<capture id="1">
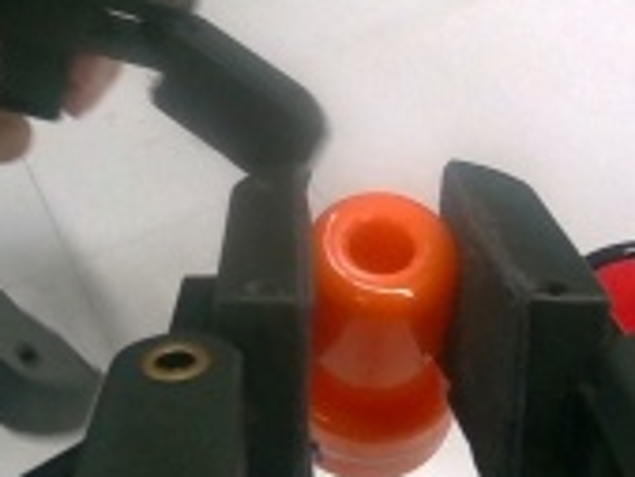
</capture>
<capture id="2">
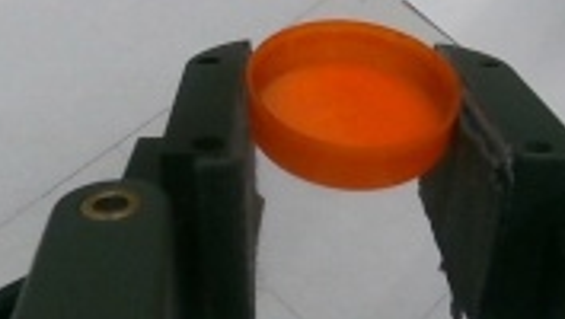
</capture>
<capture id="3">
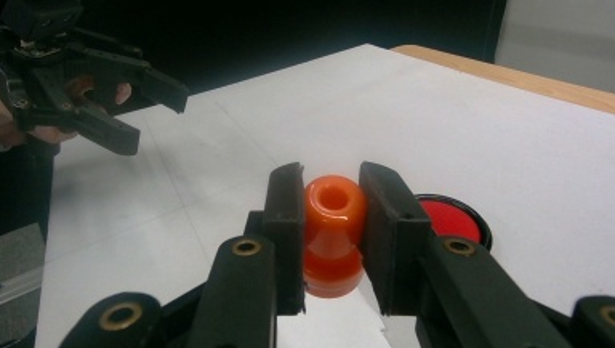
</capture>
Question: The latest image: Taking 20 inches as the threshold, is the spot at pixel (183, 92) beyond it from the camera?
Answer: no

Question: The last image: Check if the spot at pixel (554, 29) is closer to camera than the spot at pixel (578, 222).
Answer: no

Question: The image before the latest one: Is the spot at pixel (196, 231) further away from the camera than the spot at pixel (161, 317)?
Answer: yes

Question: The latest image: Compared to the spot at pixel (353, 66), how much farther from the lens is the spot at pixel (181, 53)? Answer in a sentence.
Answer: Compared with the spot at pixel (353, 66), the spot at pixel (181, 53) is farther from the lens by 4.8 inches.

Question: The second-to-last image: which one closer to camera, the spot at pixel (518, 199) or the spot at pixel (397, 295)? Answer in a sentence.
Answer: Between the spot at pixel (518, 199) and the spot at pixel (397, 295), the one that comes first in depth is the spot at pixel (518, 199).

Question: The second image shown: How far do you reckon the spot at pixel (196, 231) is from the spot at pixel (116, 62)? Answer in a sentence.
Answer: A string stretched from the spot at pixel (196, 231) to the spot at pixel (116, 62) would measure 5.7 inches.

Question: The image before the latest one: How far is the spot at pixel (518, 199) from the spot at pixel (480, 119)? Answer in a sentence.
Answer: The distance separating the spot at pixel (518, 199) and the spot at pixel (480, 119) is roughly 0.5 inches.

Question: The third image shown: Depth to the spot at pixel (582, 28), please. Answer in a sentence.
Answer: The z-distance from the camera to the spot at pixel (582, 28) is 52.5 inches.

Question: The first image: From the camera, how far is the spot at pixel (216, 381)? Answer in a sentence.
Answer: The distance from the camera to the spot at pixel (216, 381) is 2.4 inches.

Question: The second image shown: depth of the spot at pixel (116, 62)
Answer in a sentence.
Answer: The range from the camera to the spot at pixel (116, 62) is 8.4 inches.

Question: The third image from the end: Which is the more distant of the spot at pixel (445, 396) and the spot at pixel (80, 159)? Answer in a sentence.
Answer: Of the spot at pixel (445, 396) and the spot at pixel (80, 159), the one farther from the camera is the spot at pixel (80, 159).

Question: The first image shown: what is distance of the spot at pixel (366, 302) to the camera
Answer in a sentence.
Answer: From where the picture was taken, the spot at pixel (366, 302) is about 3.2 inches away.

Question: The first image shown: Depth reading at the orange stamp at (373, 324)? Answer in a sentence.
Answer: The distance from the camera to the orange stamp at (373, 324) is 3.3 inches.

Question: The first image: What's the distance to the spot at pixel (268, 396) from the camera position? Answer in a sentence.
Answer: The distance from the camera to the spot at pixel (268, 396) is 2.8 inches.

